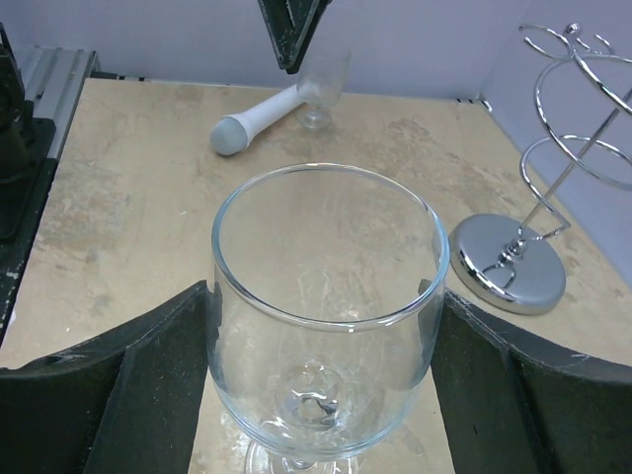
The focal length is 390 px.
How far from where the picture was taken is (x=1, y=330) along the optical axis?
1.069 feet

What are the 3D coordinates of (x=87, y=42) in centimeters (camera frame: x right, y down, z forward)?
(-37.2, -31.4, 60.3)

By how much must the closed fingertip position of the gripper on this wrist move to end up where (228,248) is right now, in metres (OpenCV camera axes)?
(-0.031, -0.016, -0.017)

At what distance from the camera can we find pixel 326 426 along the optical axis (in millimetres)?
117

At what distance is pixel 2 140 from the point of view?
38.2 cm

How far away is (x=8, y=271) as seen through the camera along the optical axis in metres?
0.36

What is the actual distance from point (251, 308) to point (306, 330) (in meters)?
0.02

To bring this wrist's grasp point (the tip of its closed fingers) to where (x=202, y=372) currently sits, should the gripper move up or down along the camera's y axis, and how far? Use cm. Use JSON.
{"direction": "down", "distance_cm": 2.4}

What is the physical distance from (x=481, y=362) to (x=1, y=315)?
402 millimetres

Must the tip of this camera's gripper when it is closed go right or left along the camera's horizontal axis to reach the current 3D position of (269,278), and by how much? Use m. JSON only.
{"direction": "left", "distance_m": 0.021}

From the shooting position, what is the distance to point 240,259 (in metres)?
0.14

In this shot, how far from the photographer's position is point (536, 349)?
80mm

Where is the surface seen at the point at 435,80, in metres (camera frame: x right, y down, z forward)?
(0.226, -0.328, 0.779)

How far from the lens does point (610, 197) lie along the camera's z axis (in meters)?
0.57

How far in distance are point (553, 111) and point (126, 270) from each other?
2.284 feet

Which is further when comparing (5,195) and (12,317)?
(5,195)

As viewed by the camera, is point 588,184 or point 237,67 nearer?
point 588,184

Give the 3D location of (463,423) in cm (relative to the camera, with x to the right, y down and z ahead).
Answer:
(3.5, 4.5, 9.7)

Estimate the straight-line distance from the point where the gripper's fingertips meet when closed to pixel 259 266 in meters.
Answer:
0.03

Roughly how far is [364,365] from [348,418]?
20mm

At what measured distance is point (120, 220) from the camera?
0.42 m

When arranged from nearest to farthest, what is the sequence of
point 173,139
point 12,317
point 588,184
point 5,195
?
point 12,317
point 5,195
point 173,139
point 588,184

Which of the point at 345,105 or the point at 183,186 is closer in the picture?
the point at 183,186

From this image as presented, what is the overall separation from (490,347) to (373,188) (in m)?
0.09

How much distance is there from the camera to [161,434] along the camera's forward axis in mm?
95

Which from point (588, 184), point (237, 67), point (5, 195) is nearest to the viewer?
point (5, 195)

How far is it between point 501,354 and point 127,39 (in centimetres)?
72.1
